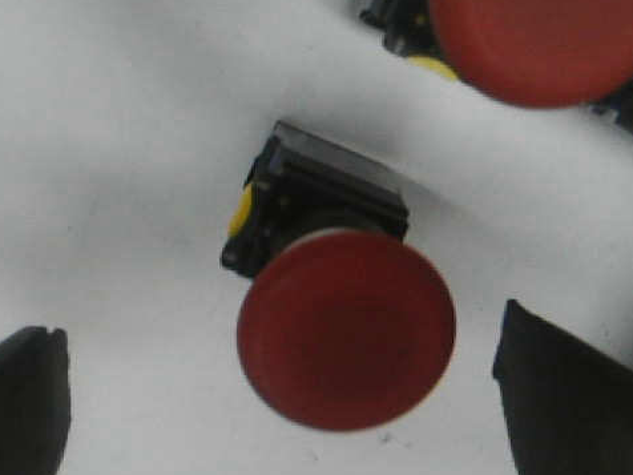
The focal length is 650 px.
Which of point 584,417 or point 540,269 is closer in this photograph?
point 584,417

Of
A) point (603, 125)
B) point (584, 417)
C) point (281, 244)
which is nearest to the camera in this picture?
point (584, 417)

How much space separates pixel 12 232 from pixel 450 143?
12.4 centimetres

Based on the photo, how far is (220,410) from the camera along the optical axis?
208 mm

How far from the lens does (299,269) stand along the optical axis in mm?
109

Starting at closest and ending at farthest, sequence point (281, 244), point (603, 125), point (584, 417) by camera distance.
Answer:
point (584, 417)
point (281, 244)
point (603, 125)

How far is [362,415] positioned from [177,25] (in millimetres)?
105

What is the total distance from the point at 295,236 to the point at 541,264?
3.73 inches

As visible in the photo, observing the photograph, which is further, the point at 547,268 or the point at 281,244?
the point at 547,268

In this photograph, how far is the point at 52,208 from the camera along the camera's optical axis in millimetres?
176

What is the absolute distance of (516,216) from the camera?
0.19m

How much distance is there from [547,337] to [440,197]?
87 millimetres

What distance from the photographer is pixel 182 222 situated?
18.2 cm

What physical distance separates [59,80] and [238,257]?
0.07 m

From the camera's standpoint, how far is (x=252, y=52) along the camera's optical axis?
0.546 ft

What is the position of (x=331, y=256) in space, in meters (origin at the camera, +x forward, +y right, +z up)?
(0.109, 0.003, -0.003)

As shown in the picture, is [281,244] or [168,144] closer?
[281,244]

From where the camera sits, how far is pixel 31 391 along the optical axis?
94 millimetres

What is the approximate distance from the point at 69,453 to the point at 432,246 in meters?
0.13

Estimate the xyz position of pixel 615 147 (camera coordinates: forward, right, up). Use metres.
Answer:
(0.187, 0.083, 0.025)

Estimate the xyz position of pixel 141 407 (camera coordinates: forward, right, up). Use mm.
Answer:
(205, -55, -53)

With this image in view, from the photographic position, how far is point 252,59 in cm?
16.7

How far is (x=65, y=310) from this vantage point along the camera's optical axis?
0.19 metres
